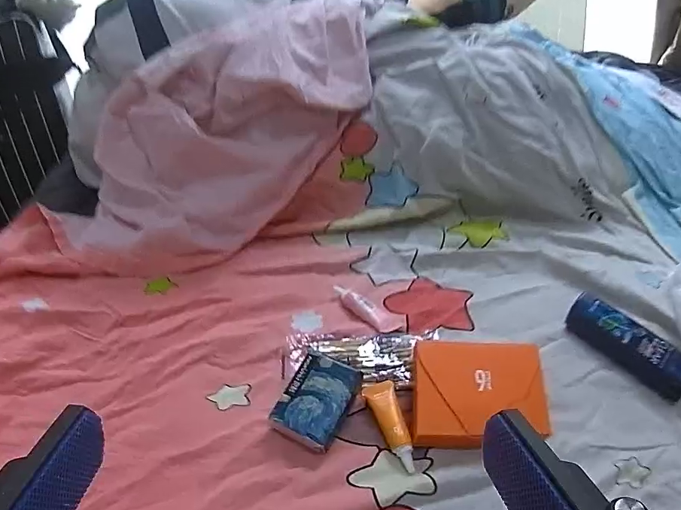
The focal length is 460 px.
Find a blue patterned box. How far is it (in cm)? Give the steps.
Position in the image: (314, 400)
Edge pixels: (294, 440), (338, 361)
Size in pixels = √((338 − 294)² + (440 − 361)²) = 90 px
Real size ≈ 6.5 cm
Depth = focal length × real size ÷ size in pixels = 460 × 6.5 ÷ 90 = 33.2 cm
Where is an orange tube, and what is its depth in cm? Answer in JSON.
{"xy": [387, 420], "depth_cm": 31.0}
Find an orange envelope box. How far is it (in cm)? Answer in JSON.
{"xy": [480, 393], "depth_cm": 30.0}
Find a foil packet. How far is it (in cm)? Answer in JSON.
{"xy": [363, 351], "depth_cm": 36.6}
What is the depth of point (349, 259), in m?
0.463
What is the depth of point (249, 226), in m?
0.489
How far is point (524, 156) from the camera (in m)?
0.476
